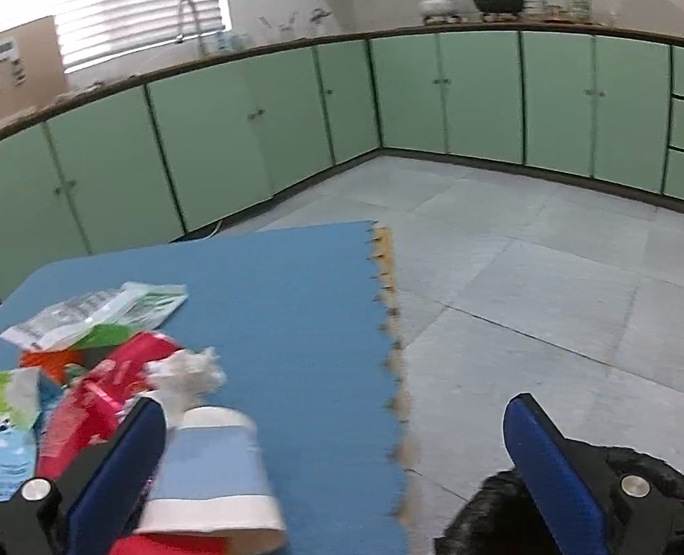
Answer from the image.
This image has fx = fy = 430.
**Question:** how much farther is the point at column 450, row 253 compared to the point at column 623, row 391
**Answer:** Around 653 mm.

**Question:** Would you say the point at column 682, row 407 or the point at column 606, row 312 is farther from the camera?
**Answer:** The point at column 606, row 312.

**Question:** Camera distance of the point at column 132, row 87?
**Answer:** Around 1390 mm.

